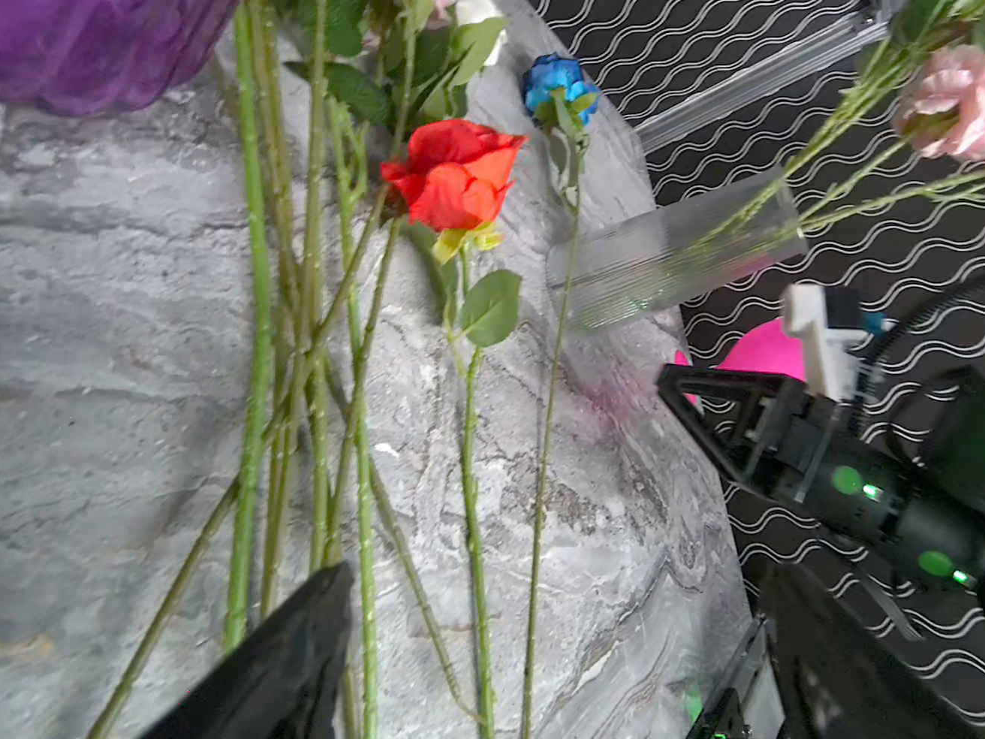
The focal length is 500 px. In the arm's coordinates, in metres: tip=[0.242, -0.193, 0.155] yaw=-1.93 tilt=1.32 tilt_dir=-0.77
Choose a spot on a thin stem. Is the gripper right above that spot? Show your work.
Thin stem: at (101, 728)
Going straight down, the gripper lands at: (164, 642)
Offset right in the image ≈ -0.009 m
Offset up in the image ≈ -0.019 m
Image right, in the arm's axes = (cos(yaw), sin(yaw)) = (cos(-1.93), sin(-1.93)) = (-0.352, -0.936)
Image up, in the arm's axes = (-sin(yaw), cos(yaw)) = (0.936, -0.352)
Move = offset right · image right + offset up · image up = -0.009 · (-0.352, -0.936) + (-0.019) · (0.936, -0.352) = (-0.015, 0.015) m
Goal = tip + move = (0.242, -0.193) + (-0.015, 0.015) = (0.227, -0.178) m
Distance to move = √((-0.015)² + 0.015²) = 0.021 m
Lined up (within 0.02 m)? 0.021 ≥ 0.02, so no
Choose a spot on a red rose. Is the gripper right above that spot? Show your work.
Red rose: at (451, 181)
Going straight down, the gripper lands at: (164, 642)
Offset right in the image ≈ 0.024 m
Offset up in the image ≈ 0.182 m
Image right, in the arm's axes = (cos(yaw), sin(yaw)) = (cos(-1.93), sin(-1.93)) = (-0.352, -0.936)
Image up, in the arm's axes = (-sin(yaw), cos(yaw)) = (0.936, -0.352)
Move = offset right · image right + offset up · image up = 0.024 · (-0.352, -0.936) + 0.182 · (0.936, -0.352) = (0.162, -0.087) m
Goal = tip + move = (0.242, -0.193) + (0.162, -0.087) = (0.404, -0.280) m
Distance to move = √(0.162² + (-0.087)²) = 0.184 m
Lined up (within 0.02 m)? 0.184 ≥ 0.02, so no
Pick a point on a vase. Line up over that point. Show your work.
Vase: at (706, 240)
Going straight down, the gripper lands at: (164, 642)
Offset right in the image ≈ 0.218 m
Offset up in the image ≈ 0.257 m
Image right, in the arm's axes = (cos(yaw), sin(yaw)) = (cos(-1.93), sin(-1.93)) = (-0.352, -0.936)
Image up, in the arm's axes = (-sin(yaw), cos(yaw)) = (0.936, -0.352)
Move = offset right · image right + offset up · image up = 0.218 · (-0.352, -0.936) + 0.257 · (0.936, -0.352) = (0.164, -0.295) m
Goal = tip + move = (0.242, -0.193) + (0.164, -0.295) = (0.406, -0.488) m
Distance to move = √(0.164² + (-0.295)²) = 0.338 m
Already lined up (within 0.02 m)? 0.338 ≥ 0.02, so no
